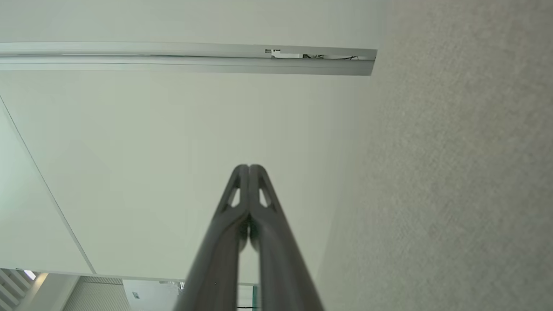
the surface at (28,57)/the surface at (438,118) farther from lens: The surface at (28,57)
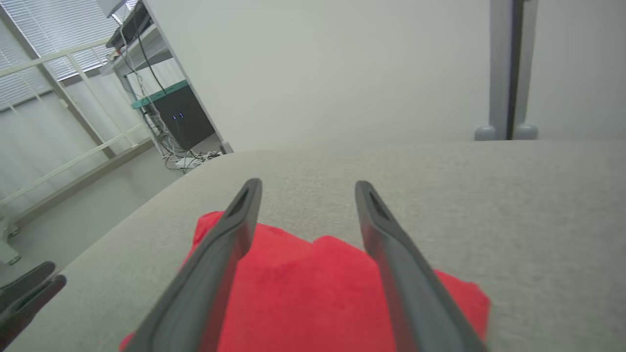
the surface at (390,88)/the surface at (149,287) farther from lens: The surface at (390,88)
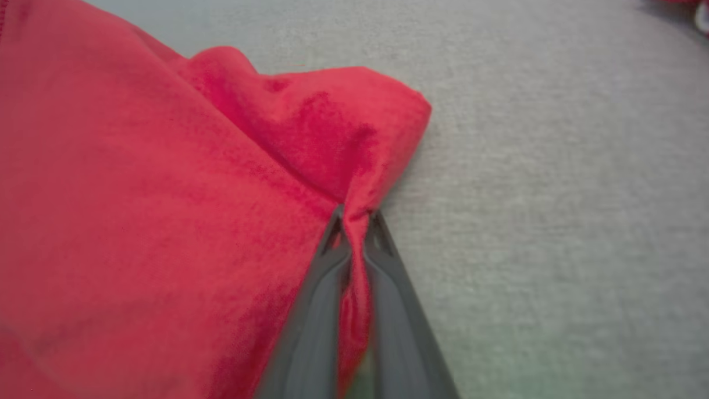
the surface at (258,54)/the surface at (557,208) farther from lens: The surface at (258,54)
